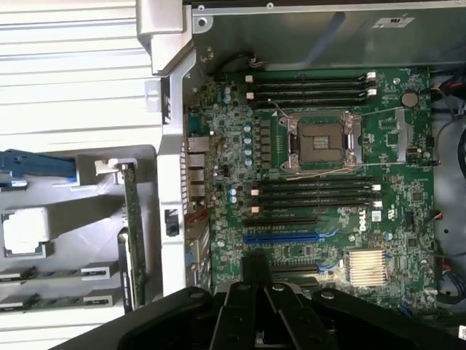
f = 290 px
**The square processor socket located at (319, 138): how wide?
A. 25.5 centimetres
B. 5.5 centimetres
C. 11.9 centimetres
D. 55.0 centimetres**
B

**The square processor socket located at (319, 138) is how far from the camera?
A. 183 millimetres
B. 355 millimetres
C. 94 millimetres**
B

